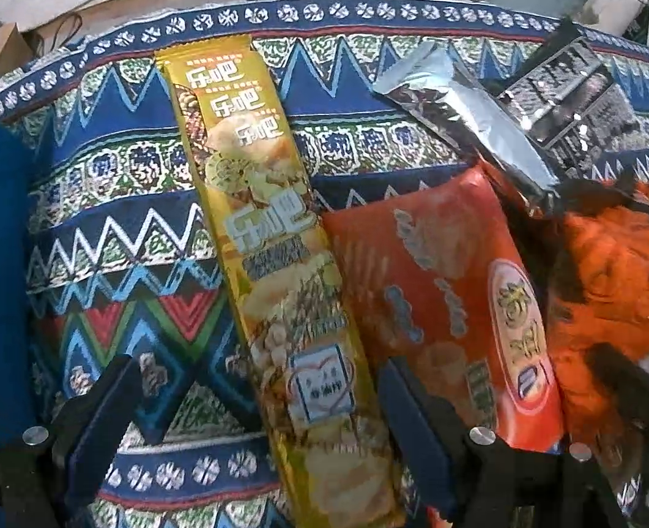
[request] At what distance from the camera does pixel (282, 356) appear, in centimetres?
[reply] That's 11.4 cm.
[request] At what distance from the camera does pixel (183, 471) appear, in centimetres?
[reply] That's 12.1 cm.
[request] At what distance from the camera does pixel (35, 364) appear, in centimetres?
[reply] That's 13.1 cm.
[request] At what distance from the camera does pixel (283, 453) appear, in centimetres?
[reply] That's 11.0 cm.
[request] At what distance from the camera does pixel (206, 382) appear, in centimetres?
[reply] That's 13.3 cm.
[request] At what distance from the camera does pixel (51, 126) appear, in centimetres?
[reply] That's 15.0 cm.
